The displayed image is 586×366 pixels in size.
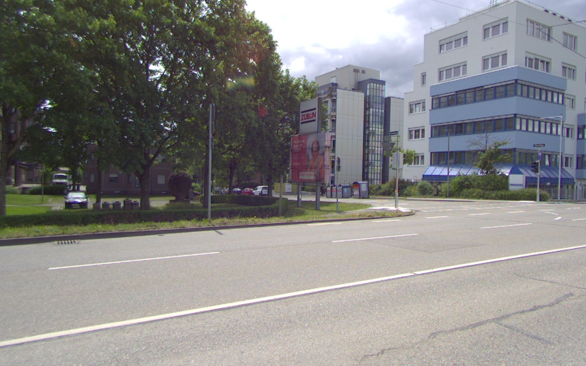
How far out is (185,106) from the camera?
1813 cm

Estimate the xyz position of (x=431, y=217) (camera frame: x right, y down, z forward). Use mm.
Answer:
(5336, 1280, 15290)

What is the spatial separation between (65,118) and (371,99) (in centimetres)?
6535

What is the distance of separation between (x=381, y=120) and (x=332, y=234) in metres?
68.2

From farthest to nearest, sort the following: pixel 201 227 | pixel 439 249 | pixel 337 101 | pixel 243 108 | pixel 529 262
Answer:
1. pixel 337 101
2. pixel 243 108
3. pixel 201 227
4. pixel 439 249
5. pixel 529 262

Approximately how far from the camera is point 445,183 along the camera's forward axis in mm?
39470

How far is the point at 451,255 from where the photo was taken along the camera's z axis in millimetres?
7591

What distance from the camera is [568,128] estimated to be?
5253 cm

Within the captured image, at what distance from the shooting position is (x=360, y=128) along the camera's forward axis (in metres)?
73.0

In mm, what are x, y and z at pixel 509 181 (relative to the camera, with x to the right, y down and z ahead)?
(19487, -128, 36009)

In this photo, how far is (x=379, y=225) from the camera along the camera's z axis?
12480 millimetres

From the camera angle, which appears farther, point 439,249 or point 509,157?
point 509,157

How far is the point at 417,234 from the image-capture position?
33.7ft

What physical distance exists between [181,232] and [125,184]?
42.2 metres

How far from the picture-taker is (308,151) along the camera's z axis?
80.6ft

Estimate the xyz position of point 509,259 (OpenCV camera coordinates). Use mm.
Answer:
(3937, 1335, 7329)

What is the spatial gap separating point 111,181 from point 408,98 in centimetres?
4271

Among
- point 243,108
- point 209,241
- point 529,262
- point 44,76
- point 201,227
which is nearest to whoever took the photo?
point 529,262

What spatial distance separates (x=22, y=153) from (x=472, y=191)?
35398 millimetres

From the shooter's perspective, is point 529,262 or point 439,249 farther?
point 439,249

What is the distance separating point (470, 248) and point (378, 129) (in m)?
68.6

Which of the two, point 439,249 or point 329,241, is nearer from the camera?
point 439,249

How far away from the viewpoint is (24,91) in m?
12.2
